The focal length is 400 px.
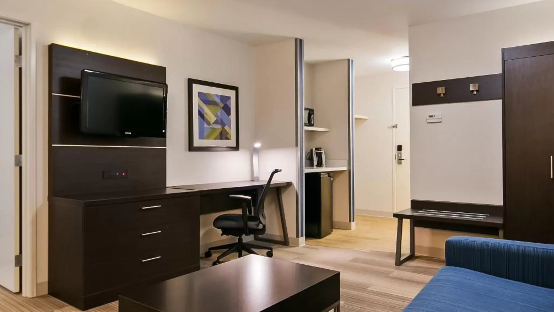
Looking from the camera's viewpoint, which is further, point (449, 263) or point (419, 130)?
point (419, 130)

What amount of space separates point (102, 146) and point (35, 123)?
21.8 inches

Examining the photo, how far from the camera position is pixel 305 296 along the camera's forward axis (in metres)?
1.92

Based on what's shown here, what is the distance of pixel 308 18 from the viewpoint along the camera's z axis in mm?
4355

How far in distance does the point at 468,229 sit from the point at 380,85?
3754 mm

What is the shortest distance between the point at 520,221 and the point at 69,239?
3.67m

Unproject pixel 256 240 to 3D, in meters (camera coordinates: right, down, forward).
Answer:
(-0.27, 1.14, 5.38)

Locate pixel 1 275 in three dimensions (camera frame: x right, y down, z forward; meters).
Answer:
(-2.36, 1.02, 3.40)

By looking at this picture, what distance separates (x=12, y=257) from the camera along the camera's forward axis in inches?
127

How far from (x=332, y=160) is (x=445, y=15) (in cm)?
270

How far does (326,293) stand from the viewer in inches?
81.1

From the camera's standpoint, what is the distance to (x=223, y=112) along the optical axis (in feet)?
16.3

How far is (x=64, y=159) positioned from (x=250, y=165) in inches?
98.4

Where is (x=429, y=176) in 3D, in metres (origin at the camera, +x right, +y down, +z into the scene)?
(1.68, 0.23, 4.43)

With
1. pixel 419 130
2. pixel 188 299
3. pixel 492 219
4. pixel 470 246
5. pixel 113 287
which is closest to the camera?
pixel 188 299

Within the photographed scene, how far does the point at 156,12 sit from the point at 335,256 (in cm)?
319

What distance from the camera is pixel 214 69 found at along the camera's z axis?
4.90 metres

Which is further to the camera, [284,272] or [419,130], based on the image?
[419,130]

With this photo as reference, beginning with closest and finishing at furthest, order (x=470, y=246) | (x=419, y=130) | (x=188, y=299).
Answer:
(x=188, y=299) < (x=470, y=246) < (x=419, y=130)

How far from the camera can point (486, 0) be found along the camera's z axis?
3840 mm

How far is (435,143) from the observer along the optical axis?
173 inches

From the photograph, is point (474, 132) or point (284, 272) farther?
point (474, 132)

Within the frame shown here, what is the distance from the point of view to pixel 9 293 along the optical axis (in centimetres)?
323
